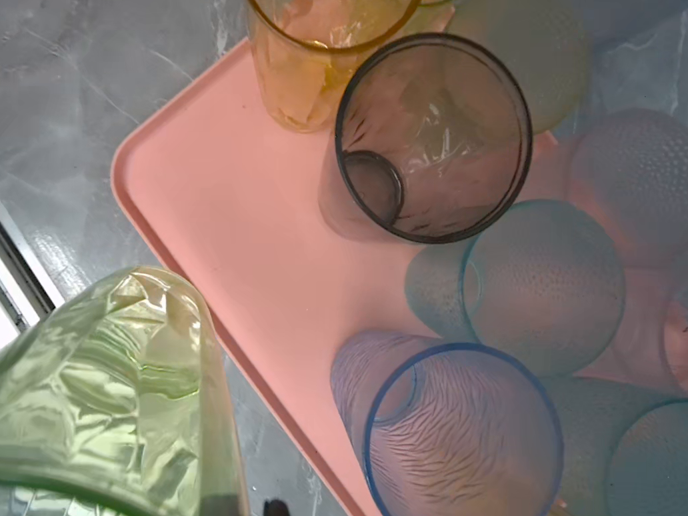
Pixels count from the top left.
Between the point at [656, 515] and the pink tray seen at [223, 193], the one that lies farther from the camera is the pink tray seen at [223, 193].
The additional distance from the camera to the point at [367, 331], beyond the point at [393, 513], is 5.6 inches.
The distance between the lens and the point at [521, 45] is 10.1 inches.
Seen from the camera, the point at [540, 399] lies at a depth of 8.1 inches.
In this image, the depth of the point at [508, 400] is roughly 8.2 inches.
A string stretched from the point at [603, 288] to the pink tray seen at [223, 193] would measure 9.1 inches.
